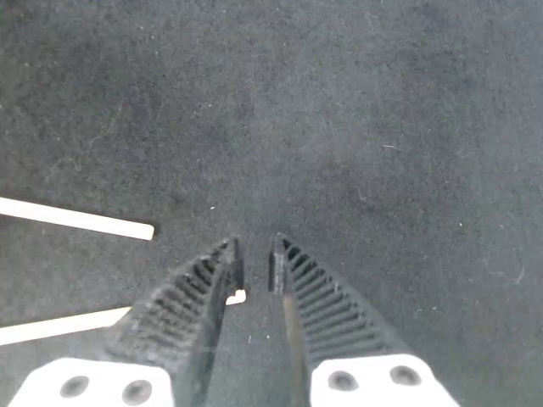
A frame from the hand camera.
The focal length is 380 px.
measured depth of the spot at pixel 269,194 (mm) = 171
camera-to-spot at pixel 343,233 distance (mm) = 175
the spot at pixel 343,233 ↔ the spot at pixel 520,337 distance (mm) = 104
closer one (the spot at pixel 58,286, the spot at pixel 510,321) = spot at pixel 58,286
the spot at pixel 208,136 z-depth (mm) = 169
